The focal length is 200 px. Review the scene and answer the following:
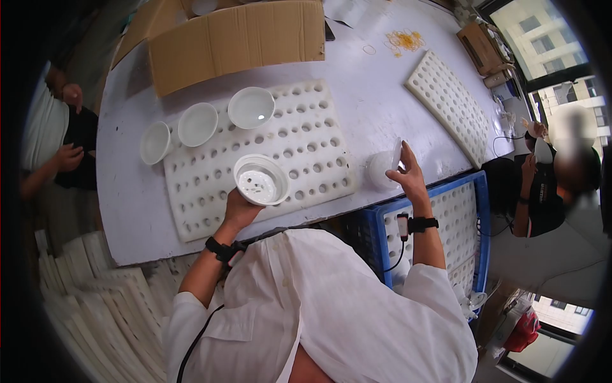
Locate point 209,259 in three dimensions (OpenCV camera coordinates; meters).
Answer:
(-0.209, 0.133, 0.324)

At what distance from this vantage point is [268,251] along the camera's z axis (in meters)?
0.306

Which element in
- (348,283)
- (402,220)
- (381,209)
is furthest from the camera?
(381,209)

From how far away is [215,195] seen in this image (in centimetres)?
49.2

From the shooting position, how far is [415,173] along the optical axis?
1.381ft

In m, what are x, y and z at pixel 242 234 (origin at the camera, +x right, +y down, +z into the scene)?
(-0.215, 0.126, 0.528)

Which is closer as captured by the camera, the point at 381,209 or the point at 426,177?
the point at 381,209

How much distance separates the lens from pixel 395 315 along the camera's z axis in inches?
7.02

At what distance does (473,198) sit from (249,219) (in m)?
0.915

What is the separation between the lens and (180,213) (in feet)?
1.538

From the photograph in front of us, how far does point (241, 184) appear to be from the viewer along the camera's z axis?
35.9 cm

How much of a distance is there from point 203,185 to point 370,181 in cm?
50.1

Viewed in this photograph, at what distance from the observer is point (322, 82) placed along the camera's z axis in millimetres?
548

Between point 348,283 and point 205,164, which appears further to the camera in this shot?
point 205,164

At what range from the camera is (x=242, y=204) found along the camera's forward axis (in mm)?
376

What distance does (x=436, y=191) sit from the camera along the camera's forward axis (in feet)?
1.830

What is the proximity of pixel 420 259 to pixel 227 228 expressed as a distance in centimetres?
41.9

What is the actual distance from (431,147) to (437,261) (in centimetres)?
49.2

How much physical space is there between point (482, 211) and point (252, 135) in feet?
3.306

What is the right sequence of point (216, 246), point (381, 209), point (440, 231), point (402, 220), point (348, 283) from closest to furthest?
point (348, 283) < point (216, 246) < point (402, 220) < point (381, 209) < point (440, 231)

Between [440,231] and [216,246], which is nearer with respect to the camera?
[216,246]

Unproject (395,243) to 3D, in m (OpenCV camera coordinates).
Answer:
(0.262, 0.172, 0.601)

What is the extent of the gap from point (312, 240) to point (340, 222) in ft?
1.901
